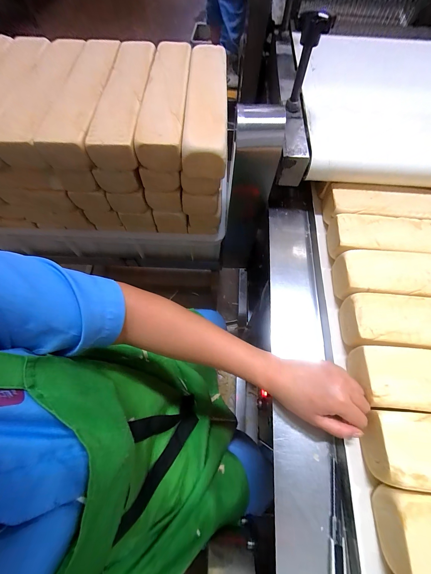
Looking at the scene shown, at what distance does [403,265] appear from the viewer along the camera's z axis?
1.217ft

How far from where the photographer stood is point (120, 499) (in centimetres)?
26.4

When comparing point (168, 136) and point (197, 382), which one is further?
point (197, 382)

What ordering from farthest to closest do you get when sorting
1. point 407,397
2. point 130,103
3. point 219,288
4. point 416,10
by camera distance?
1. point 219,288
2. point 416,10
3. point 130,103
4. point 407,397

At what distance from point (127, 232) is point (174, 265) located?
0.170m

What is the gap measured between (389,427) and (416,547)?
0.100m

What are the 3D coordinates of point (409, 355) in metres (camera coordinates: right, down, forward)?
(0.255, 0.090, 0.310)

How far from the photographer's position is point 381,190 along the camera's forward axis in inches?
17.61

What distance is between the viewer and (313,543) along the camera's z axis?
26.4cm

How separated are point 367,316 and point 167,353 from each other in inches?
11.24

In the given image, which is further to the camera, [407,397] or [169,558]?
[169,558]

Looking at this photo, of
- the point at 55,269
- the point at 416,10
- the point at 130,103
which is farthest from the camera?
the point at 416,10

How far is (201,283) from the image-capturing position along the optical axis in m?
1.362

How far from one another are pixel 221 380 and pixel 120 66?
1137 mm

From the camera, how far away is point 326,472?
0.294m

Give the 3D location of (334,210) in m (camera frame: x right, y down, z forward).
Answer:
(0.219, -0.141, 0.434)

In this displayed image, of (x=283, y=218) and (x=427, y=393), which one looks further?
(x=283, y=218)

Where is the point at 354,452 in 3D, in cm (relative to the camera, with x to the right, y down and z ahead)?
(17.9, 21.3, 30.5)

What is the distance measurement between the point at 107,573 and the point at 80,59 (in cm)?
91.8

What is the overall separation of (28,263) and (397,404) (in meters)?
0.441

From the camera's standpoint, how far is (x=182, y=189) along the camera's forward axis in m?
0.472

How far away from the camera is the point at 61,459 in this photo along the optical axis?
21.7 cm

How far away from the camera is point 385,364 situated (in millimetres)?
305
